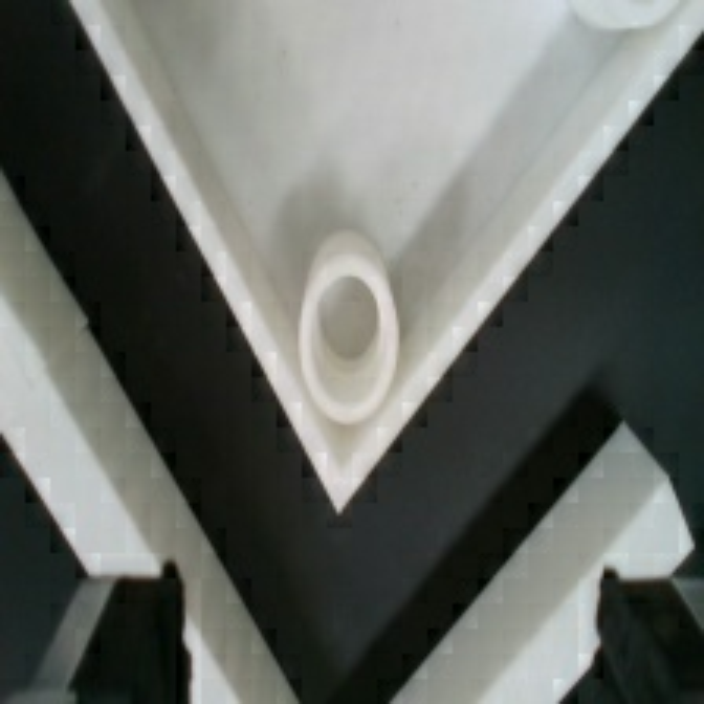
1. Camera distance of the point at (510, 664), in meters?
about 0.184 m
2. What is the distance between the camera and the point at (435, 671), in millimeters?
about 204 mm
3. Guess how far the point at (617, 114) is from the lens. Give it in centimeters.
about 15.5 cm
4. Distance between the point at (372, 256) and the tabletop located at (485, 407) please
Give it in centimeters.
about 6.0 cm
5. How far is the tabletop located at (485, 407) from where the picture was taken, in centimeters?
about 19.5 cm
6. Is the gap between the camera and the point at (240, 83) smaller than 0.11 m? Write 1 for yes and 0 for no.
0
